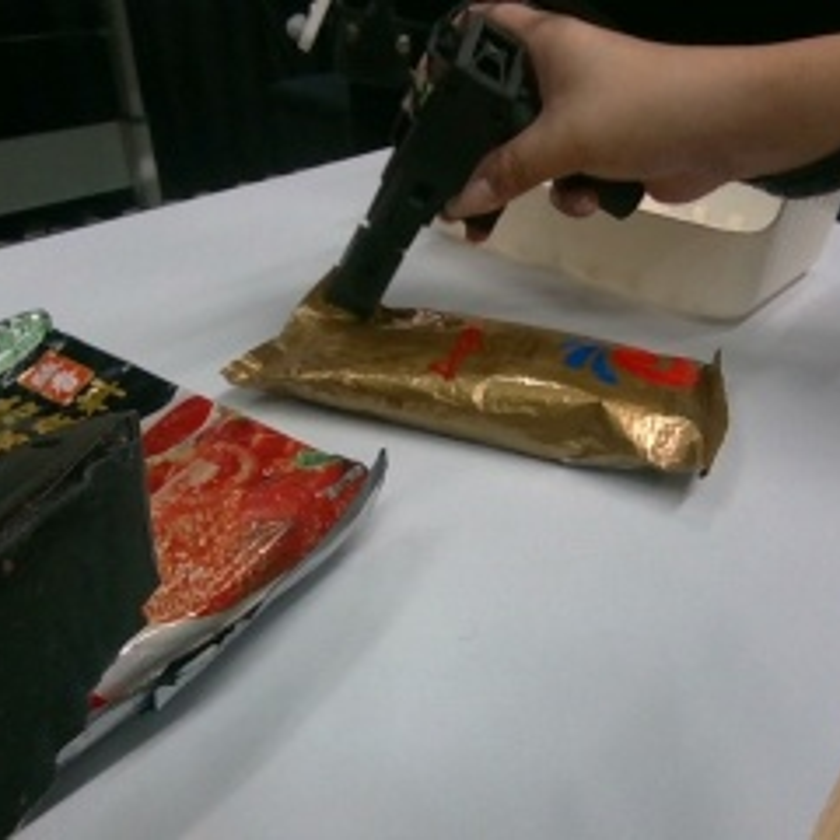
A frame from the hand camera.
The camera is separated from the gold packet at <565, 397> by 28.8 centimetres.
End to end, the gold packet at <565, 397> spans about 18.7 centimetres.
